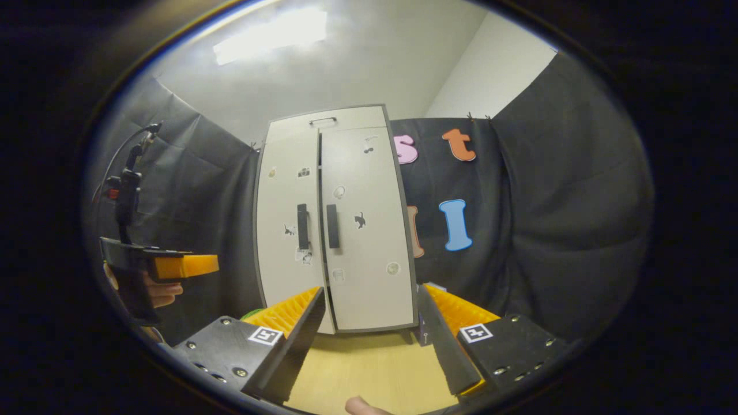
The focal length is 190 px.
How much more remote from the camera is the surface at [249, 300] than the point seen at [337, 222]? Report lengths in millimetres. 369
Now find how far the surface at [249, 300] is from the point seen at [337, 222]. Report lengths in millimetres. 1042
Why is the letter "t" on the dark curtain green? The letter "t" isn't green; it's orange.
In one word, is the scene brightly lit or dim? Bright
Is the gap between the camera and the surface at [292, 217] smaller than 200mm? no
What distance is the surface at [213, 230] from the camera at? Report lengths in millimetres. 913
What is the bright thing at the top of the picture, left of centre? A ceiling light
